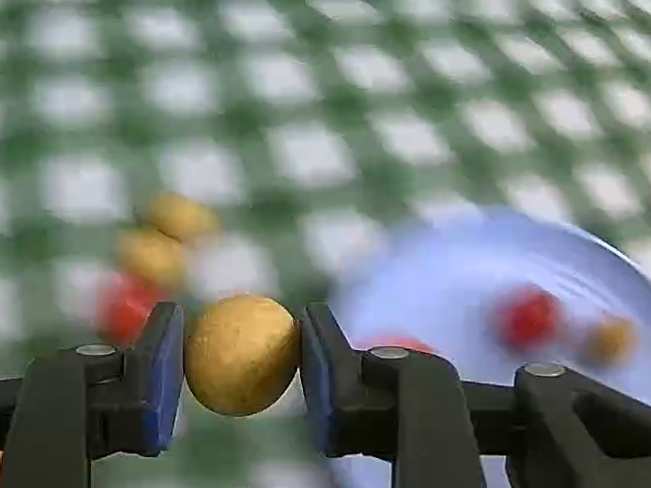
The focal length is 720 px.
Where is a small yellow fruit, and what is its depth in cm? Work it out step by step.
Position in the image: (241, 348)
Edge pixels: (241, 296), (241, 415)
Size in the image = 415 - 296 = 119 px
True size ≈ 2.4 cm
Distance = focal length · true size / size in the image = 720 · 2.4 / 119 = 14.5 cm
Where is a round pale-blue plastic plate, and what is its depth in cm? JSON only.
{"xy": [437, 284], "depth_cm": 33.8}
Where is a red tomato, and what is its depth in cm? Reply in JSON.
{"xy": [528, 318], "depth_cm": 31.0}
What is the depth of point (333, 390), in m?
0.102
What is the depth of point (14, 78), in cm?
39.7
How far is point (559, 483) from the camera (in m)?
0.069
